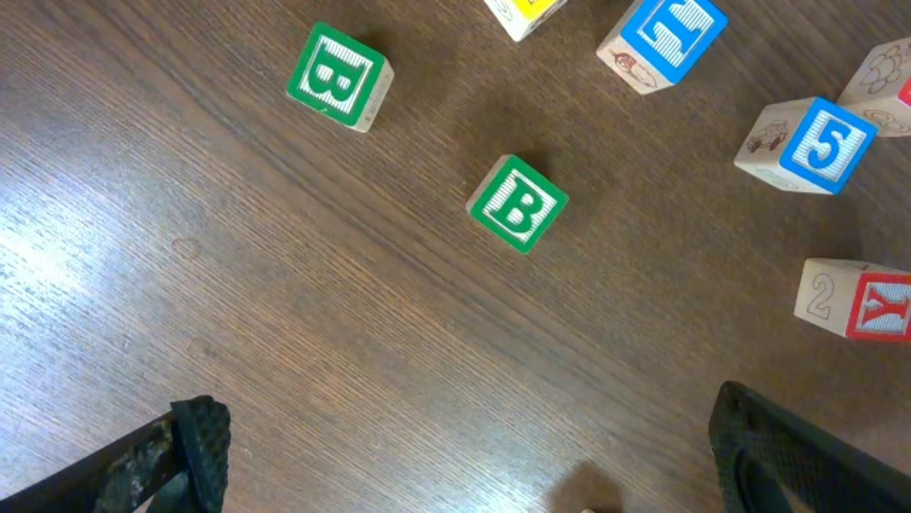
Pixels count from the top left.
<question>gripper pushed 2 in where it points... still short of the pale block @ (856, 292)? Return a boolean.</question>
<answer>true</answer>
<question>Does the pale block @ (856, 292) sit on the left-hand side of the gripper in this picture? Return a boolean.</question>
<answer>false</answer>
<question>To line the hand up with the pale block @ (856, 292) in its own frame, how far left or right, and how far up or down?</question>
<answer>right: 6.8 in / down: 1.1 in</answer>
